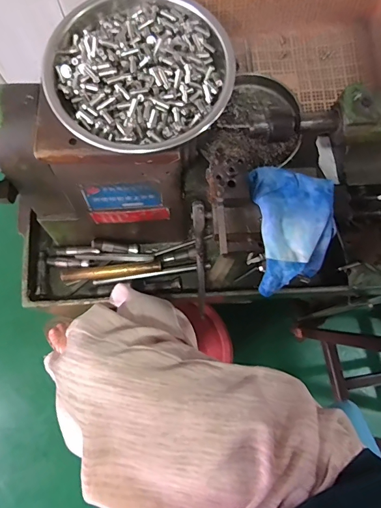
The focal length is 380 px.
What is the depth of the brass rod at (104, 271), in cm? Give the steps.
Opposite edges: (59, 277), (161, 266)
True size across the view: about 16.5 cm
Size in pixels = sqrt((161 - 59)^2 + (277 - 266)^2) = 103 px
Distance = focal length * true size / size in pixels = 380 * 16.5 / 103 = 60.9 cm
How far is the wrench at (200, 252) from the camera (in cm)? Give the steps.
Opposite edges: (200, 201), (200, 317)
True size across the view: about 17.2 cm
Size in pixels = 317 - 201 = 116 px
Distance = focal length * true size / size in pixels = 380 * 17.2 / 116 = 56.3 cm
